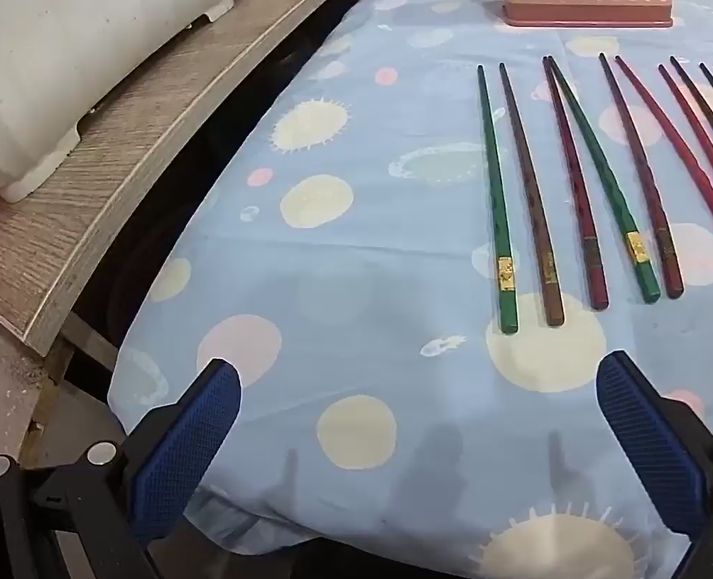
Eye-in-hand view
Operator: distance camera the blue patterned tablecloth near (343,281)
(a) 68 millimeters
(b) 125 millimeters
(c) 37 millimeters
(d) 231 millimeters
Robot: d
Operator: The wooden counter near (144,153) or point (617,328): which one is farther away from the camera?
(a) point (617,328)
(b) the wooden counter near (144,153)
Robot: b
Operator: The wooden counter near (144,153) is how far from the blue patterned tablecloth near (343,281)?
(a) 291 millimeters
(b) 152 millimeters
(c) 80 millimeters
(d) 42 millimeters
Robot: b
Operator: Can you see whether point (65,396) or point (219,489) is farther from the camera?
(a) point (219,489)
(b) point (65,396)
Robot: b
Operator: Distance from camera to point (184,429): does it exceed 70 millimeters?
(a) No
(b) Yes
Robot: b
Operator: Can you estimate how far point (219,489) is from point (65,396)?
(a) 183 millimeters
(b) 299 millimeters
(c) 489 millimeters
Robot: a
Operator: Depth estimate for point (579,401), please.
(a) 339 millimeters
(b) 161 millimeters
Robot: b
